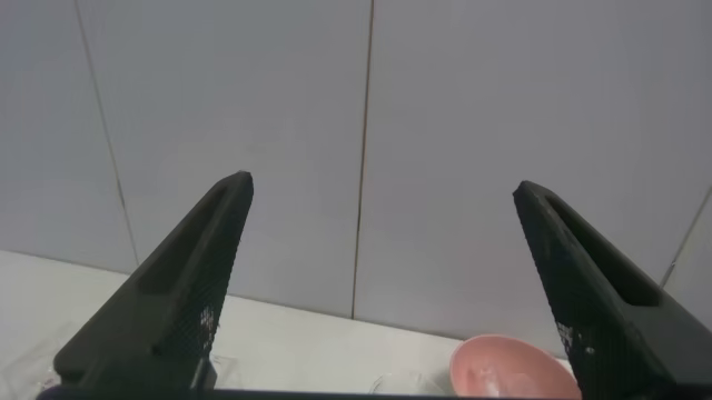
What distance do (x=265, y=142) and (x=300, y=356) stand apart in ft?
1.013

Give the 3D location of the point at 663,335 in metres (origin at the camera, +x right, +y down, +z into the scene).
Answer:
(0.060, 0.025, 0.069)

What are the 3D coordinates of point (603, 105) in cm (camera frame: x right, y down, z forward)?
(27.4, -10.8, 39.1)

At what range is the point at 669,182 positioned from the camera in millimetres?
412

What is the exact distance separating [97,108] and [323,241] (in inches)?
15.24

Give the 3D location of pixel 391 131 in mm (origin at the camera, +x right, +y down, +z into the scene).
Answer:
(47, -91, 452)

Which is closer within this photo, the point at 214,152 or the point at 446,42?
the point at 446,42

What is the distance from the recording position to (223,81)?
1.540ft

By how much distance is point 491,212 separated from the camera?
0.469 meters

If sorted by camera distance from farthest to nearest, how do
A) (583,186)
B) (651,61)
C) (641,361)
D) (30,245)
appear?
1. (30,245)
2. (583,186)
3. (651,61)
4. (641,361)

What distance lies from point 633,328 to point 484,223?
42.4cm

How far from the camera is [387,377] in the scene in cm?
49.8

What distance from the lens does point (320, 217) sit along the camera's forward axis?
527mm

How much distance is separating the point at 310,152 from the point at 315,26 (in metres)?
0.155

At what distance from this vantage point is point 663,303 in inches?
3.00

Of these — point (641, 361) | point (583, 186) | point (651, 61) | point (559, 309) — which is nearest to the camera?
point (641, 361)

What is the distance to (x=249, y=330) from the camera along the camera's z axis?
0.562m

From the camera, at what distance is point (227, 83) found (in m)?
0.469

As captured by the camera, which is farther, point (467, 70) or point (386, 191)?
point (386, 191)

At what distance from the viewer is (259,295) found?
0.616 metres

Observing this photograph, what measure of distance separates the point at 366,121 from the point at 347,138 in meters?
0.033

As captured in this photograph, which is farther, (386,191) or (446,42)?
(386,191)

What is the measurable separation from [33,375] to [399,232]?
520 millimetres
